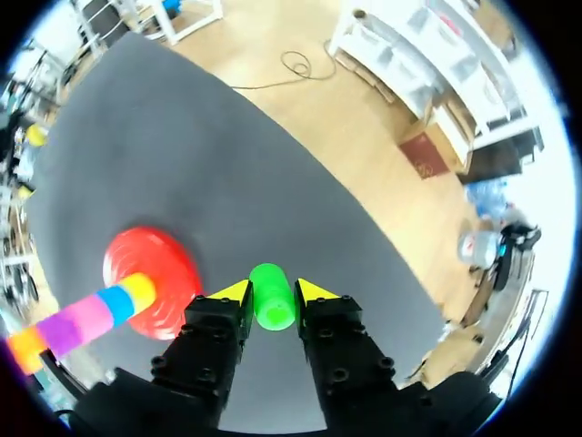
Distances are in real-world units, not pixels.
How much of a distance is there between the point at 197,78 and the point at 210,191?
18.7 cm

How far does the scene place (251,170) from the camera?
0.233 meters

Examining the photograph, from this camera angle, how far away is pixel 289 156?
23.6cm

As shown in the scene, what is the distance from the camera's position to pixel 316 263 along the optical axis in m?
0.240

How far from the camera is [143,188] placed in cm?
22.2

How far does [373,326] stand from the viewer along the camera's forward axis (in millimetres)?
246

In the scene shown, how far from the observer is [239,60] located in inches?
37.82

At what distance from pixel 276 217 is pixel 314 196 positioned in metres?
0.053

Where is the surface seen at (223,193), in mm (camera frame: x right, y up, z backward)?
(-71, 24, -231)

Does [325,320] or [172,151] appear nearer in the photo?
[325,320]

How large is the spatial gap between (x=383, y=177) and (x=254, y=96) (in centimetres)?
88.7

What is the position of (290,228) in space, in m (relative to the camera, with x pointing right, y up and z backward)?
(0.012, -0.020, -0.237)

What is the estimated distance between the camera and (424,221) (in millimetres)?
1033

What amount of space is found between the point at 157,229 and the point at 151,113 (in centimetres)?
18.3

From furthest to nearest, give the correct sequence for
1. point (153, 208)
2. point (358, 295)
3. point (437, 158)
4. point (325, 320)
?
point (437, 158) > point (358, 295) > point (153, 208) > point (325, 320)

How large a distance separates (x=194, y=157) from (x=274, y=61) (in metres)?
1.192

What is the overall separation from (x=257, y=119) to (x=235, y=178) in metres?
0.085

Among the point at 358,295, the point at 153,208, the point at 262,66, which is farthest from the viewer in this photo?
the point at 262,66

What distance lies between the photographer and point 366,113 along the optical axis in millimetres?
1019

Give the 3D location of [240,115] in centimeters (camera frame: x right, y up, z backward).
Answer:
(-5.4, 13.1, -23.1)

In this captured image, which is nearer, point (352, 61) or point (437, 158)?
point (437, 158)

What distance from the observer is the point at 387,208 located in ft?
3.307

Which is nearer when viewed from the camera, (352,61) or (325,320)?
(325,320)
